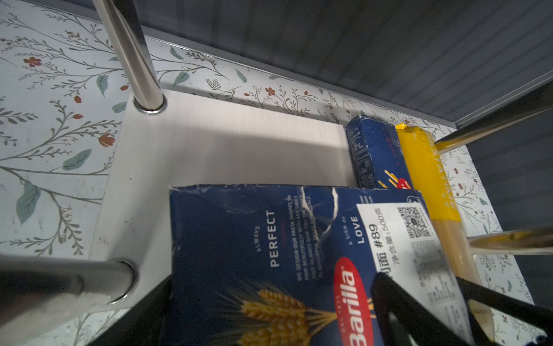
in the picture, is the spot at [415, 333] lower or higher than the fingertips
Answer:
lower
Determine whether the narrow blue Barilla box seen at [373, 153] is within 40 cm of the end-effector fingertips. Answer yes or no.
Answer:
yes
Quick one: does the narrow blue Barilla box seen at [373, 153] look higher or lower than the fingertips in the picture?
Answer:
higher
